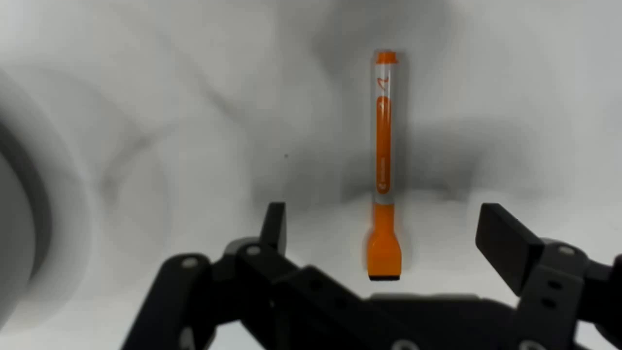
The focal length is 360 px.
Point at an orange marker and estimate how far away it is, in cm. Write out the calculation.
Location: (383, 249)
Opposite edges: (384, 51), (384, 280)
Apparent size = 280 - 51 = 229 px
Physical size ≈ 12.3 cm
Depth = focal length × physical size / apparent size = 360 × 12.3 / 229 = 19.3 cm
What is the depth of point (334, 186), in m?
0.20
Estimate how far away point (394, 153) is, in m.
0.18
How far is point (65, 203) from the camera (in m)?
0.21
